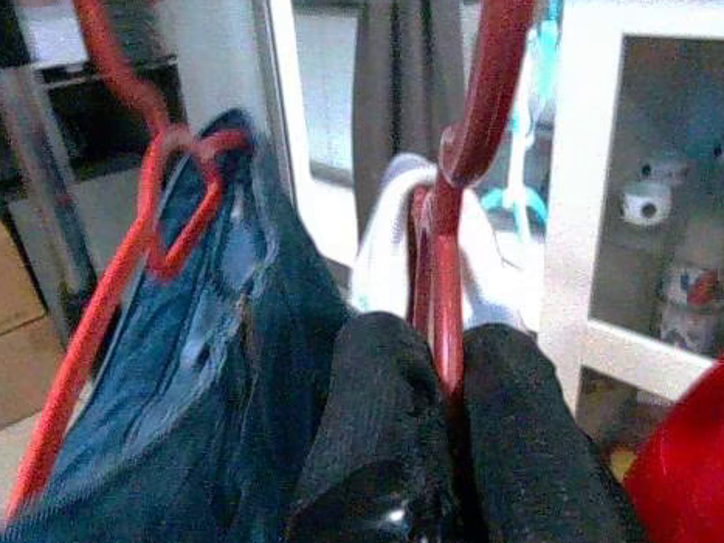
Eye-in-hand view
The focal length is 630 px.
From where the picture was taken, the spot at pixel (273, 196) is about 0.250 m away.
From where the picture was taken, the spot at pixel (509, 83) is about 0.069 m away.
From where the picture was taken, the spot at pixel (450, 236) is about 0.094 m away.
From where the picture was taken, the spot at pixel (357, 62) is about 1.097 m away.
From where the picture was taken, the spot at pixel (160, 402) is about 0.286 m away.
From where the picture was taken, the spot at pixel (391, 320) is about 0.084 m away.
